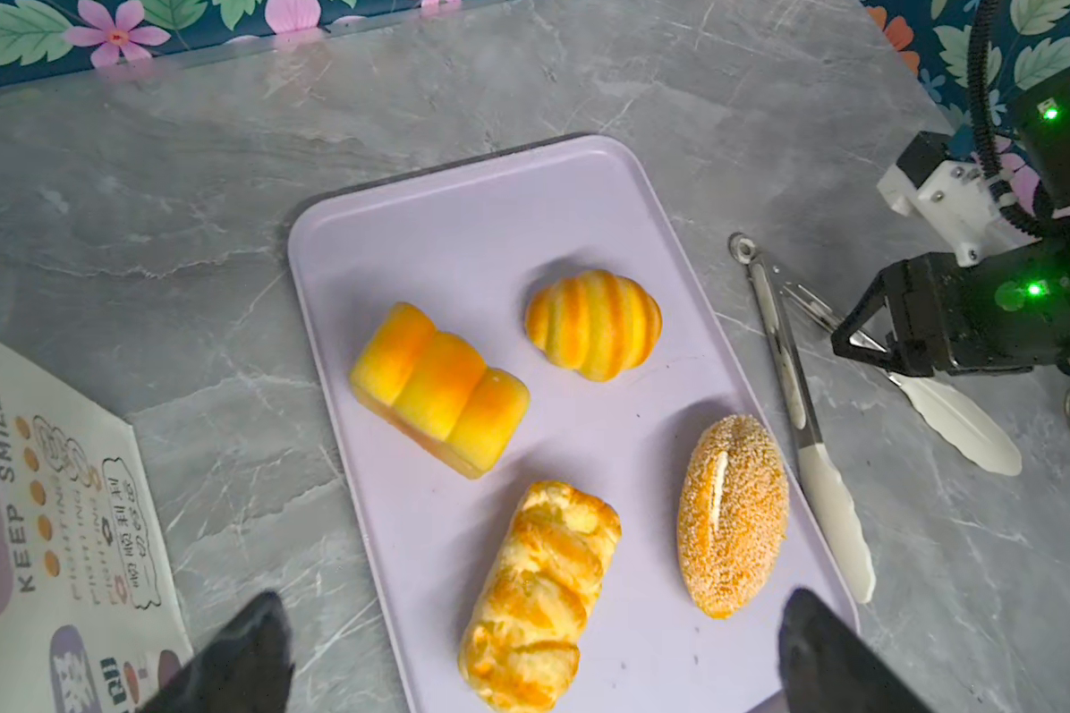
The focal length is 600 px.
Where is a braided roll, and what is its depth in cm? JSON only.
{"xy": [540, 599], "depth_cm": 31.1}
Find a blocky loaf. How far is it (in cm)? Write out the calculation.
Location: (439, 391)
Edge pixels: (370, 341), (508, 440)
Apparent span = sqrt((508 - 370)^2 + (440 - 341)^2) = 170 px
Actual span ≈ 8.8 cm
Depth = focal length * actual span / apparent span = 600 * 8.8 / 170 = 31.1 cm
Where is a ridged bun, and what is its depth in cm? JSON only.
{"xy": [594, 324], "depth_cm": 38.4}
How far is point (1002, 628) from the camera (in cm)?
40.6
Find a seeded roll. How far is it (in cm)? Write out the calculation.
Location: (733, 516)
Edge pixels: (679, 511), (787, 522)
Apparent span = sqrt((787 - 679)^2 + (522 - 511)^2) = 109 px
Actual span ≈ 6.4 cm
Depth = focal length * actual span / apparent span = 600 * 6.4 / 109 = 35.2 cm
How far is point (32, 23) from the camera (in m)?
0.400
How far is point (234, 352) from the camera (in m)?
0.369
